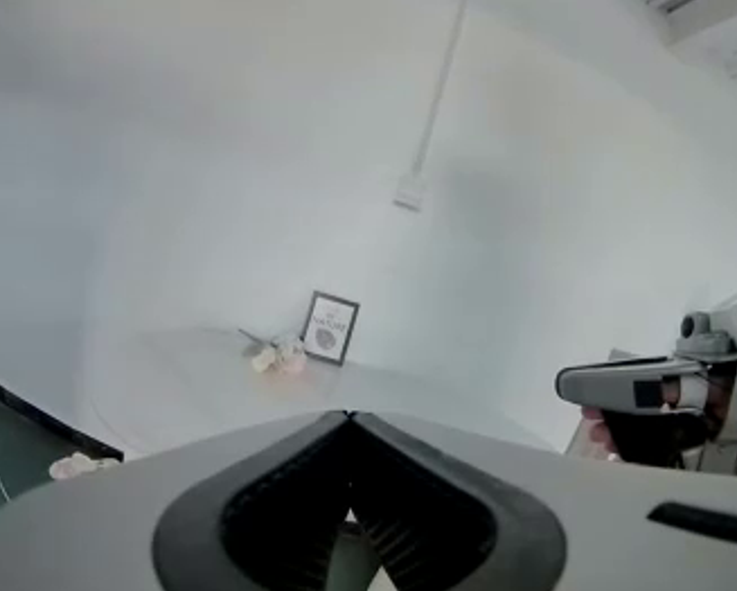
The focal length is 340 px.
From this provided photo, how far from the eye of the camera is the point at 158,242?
3.274ft

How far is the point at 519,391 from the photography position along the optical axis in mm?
1247

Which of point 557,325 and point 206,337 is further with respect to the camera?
point 557,325

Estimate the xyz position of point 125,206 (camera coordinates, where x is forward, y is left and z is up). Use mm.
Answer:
(959, 815, 276)

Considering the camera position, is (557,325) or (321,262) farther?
(557,325)

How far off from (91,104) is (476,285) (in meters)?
1.503

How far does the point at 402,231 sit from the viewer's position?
1.076 meters

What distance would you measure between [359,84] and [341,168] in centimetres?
28.8

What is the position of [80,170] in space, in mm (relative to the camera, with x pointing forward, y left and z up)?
(911, 1009, 404)

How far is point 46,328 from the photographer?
1.009 m

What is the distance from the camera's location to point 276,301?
1.077 metres

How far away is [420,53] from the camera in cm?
96.0

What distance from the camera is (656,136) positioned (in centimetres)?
111.6

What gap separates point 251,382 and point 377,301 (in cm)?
48.0

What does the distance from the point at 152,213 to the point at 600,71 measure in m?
1.772

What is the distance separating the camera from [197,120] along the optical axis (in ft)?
3.053

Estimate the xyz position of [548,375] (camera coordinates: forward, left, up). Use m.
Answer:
(1.251, -0.698, -0.325)

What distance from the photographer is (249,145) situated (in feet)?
3.177

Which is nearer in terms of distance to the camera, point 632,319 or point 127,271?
point 127,271

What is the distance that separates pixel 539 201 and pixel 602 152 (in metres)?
0.372

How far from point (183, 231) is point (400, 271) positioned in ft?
2.355
